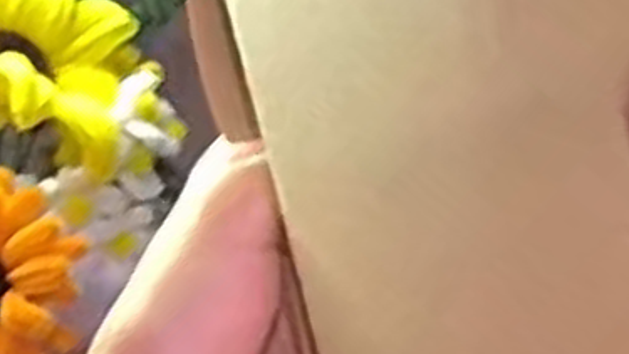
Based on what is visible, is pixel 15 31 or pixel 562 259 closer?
pixel 562 259

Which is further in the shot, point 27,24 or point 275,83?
point 27,24

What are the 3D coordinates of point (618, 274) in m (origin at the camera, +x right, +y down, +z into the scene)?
(0.048, 0.015, 0.186)

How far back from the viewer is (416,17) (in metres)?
0.205

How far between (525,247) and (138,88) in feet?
0.837

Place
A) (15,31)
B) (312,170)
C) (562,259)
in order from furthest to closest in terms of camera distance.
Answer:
(15,31) → (312,170) → (562,259)

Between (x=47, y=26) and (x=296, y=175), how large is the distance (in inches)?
8.89

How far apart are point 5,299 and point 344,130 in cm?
20.3

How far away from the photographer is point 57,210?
424mm

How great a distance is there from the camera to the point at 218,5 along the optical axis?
25.7 centimetres

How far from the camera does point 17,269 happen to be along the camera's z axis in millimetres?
388

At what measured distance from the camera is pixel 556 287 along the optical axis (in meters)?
0.196

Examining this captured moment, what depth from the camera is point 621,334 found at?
18.8 centimetres

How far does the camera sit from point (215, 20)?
0.258 m

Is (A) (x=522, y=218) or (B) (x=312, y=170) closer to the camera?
(A) (x=522, y=218)

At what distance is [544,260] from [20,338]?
0.248 meters

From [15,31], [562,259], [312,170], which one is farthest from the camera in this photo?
[15,31]

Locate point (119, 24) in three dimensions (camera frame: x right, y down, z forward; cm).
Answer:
(-7.9, -6.2, 45.9)

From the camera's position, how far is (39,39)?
43.7 cm

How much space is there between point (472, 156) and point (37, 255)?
0.736ft

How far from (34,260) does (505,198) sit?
23.0 centimetres

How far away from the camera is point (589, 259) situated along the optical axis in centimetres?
19.0

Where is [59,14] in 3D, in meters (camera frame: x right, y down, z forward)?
(-0.099, -0.063, 0.439)
